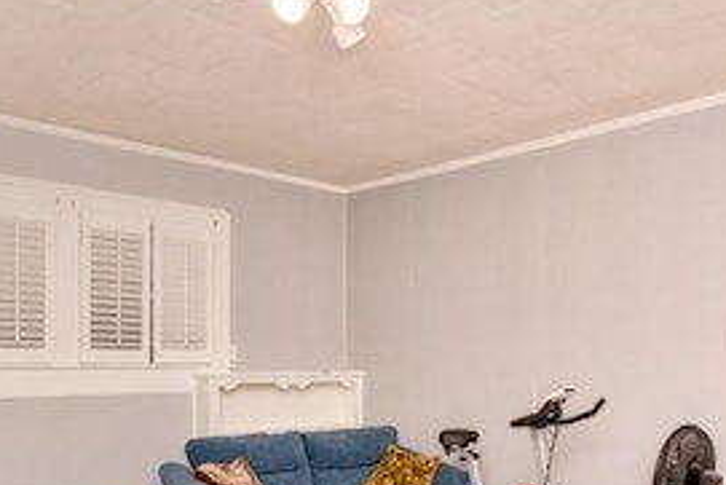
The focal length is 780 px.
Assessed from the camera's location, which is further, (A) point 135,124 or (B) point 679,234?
(A) point 135,124

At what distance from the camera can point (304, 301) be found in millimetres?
5594

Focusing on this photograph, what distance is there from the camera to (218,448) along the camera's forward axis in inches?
178

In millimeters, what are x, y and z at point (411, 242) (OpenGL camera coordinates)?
(347, -17, -5318)

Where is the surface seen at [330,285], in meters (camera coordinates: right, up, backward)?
(-0.20, -0.33, -5.74)

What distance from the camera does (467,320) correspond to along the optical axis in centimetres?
484

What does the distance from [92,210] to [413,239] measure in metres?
1.90

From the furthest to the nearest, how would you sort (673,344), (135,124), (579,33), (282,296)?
(282,296), (135,124), (673,344), (579,33)

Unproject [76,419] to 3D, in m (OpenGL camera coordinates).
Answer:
(-1.56, -1.01, -4.61)

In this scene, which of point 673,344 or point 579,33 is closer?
point 579,33

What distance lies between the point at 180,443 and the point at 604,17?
3.51m

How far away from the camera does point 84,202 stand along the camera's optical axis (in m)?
4.80

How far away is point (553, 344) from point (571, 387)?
0.91 ft

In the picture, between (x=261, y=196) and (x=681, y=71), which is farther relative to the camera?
(x=261, y=196)

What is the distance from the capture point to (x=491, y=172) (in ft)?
15.8

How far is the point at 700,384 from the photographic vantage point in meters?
3.53

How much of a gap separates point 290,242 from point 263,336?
2.24ft

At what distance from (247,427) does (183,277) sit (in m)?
1.03

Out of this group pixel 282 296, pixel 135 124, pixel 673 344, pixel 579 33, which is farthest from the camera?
pixel 282 296

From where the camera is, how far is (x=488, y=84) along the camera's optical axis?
3678 mm

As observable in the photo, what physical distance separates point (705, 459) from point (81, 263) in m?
3.52

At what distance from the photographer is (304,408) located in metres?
5.43

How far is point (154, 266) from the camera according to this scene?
500cm
